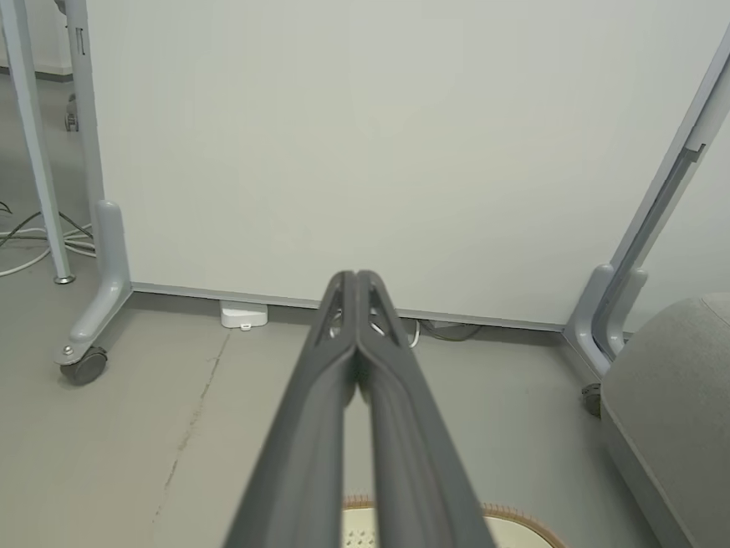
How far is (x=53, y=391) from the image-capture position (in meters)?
0.645

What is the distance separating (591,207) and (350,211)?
1.475ft

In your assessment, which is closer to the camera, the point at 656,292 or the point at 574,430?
the point at 574,430

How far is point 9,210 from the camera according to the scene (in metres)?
1.099

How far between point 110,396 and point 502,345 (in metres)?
0.774

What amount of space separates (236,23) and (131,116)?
222mm

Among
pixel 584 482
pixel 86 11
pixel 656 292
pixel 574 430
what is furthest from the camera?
pixel 656 292

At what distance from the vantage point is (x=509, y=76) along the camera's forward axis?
618 millimetres

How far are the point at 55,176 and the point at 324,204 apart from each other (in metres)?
1.184

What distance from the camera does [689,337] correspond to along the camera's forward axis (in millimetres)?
533

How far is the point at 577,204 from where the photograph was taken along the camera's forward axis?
0.742 metres

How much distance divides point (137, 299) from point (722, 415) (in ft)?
3.247

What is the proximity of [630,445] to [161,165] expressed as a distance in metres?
0.845

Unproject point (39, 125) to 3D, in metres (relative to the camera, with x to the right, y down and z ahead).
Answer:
(-0.632, -0.288, 0.761)

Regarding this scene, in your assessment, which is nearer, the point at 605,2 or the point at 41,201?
the point at 605,2

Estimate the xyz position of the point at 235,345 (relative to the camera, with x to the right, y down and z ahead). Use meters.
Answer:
(-0.250, 0.137, 0.796)

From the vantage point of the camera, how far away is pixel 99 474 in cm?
55.3

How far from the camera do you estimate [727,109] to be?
655 millimetres

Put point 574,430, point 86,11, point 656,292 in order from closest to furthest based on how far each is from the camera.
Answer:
point 86,11, point 574,430, point 656,292

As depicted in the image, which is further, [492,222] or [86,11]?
[492,222]

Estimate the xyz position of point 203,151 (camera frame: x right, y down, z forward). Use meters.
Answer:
(-0.263, -0.202, 0.657)

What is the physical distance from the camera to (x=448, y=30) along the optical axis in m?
0.580

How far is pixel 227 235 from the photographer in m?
0.740
